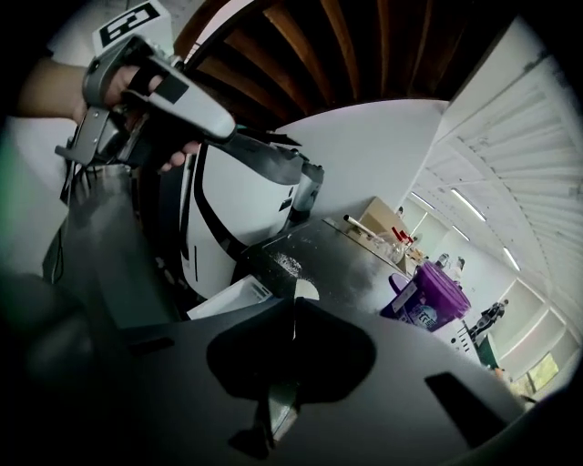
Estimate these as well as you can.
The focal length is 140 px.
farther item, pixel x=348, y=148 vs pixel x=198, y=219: pixel x=348, y=148
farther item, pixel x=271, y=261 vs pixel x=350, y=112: pixel x=350, y=112
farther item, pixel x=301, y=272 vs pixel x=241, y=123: pixel x=241, y=123
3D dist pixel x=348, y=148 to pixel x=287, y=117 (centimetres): 84.0
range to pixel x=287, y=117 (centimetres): 140.4
